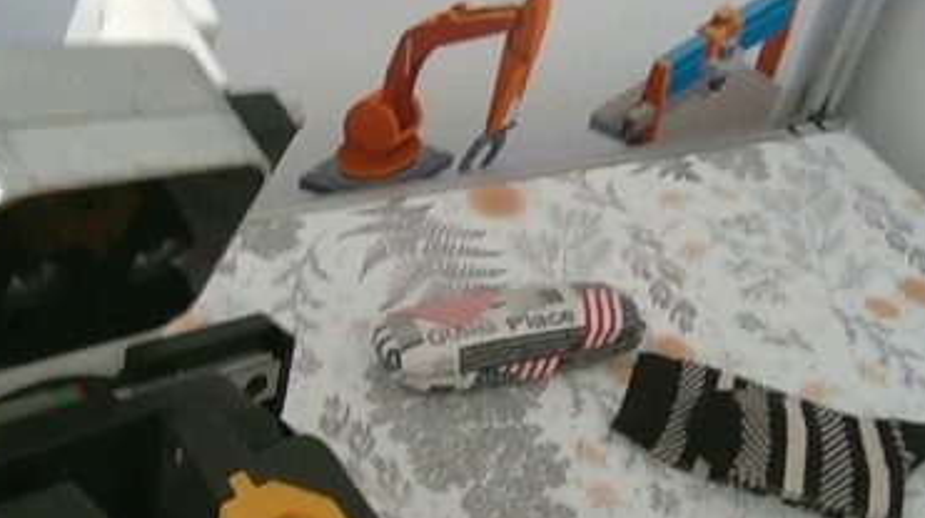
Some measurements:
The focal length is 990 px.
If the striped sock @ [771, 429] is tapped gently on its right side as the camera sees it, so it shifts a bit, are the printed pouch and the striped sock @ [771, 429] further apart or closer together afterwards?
Closer together
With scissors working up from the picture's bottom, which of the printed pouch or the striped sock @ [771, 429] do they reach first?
The striped sock
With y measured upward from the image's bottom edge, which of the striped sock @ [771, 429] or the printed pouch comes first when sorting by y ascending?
The striped sock
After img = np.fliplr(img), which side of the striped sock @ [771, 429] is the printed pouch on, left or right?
Right
